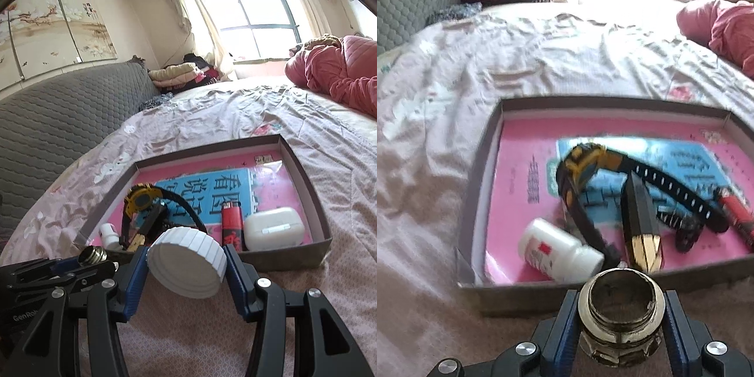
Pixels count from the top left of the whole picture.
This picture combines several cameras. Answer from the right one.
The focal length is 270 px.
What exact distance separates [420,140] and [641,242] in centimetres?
25.9

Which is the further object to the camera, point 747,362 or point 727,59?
point 727,59

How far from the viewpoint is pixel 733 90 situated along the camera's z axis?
1.577 ft

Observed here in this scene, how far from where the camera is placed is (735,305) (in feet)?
0.479

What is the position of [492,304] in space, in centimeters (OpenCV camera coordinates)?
(-4.2, 6.0, 13.2)

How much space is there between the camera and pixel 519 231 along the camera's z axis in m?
0.185

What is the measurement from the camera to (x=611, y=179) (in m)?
0.228

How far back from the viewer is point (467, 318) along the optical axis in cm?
13.6

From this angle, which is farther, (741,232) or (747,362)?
(741,232)

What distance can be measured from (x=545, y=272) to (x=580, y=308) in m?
0.049

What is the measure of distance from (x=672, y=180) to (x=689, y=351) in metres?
0.153

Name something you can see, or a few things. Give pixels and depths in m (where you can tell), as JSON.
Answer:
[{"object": "round metal fitting", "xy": [621, 313], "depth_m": 0.096}, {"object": "pink-lilac bedsheet", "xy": [377, 209]}, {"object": "black-gold clip", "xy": [641, 217], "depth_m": 0.169}, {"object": "yellow-black watch", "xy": [585, 165], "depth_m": 0.190}, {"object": "white pill bottle", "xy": [559, 252], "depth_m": 0.143}]

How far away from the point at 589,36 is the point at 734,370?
745mm

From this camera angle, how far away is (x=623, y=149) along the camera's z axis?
264mm

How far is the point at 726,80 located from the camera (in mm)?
524

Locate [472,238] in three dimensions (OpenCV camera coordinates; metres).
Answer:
(-0.061, 0.030, 0.164)

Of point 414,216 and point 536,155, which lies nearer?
point 414,216

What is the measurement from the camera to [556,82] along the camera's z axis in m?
0.403
